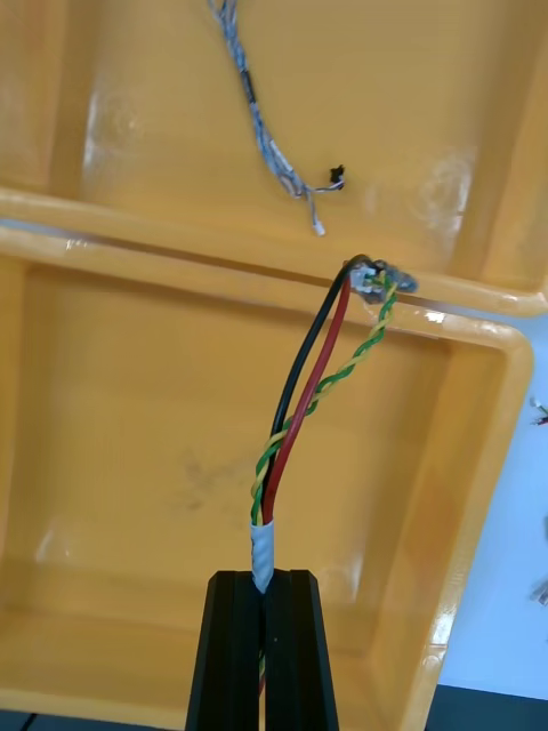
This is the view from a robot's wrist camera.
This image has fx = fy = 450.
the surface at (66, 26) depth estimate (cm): 27.6
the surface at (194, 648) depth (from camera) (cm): 35.4
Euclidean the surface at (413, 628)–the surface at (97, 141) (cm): 39.4
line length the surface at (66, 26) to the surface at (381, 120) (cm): 20.6
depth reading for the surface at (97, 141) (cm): 28.9
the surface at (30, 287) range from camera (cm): 30.5
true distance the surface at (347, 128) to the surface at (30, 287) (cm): 23.7
